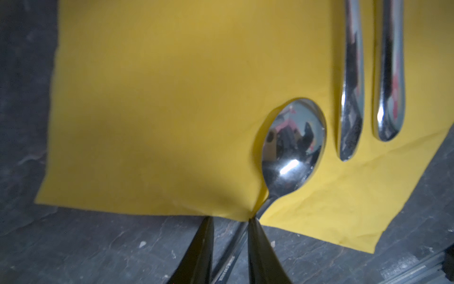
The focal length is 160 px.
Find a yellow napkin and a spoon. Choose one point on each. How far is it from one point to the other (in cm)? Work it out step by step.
Yellow napkin: pixel (174, 76), depth ≈ 6.4 cm
Spoon: pixel (390, 82), depth ≈ 7.9 cm
Difference across the image ≈ 10.2 cm
Depth difference = 7.9 - 6.4 = 1.5 cm
Distance = sqrt(difference across the image^2 + depth difference^2) = sqrt(10.2^2 + 1.5^2) = 10.3 cm
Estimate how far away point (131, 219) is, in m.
0.086
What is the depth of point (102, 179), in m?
0.072
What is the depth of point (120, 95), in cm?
6.2
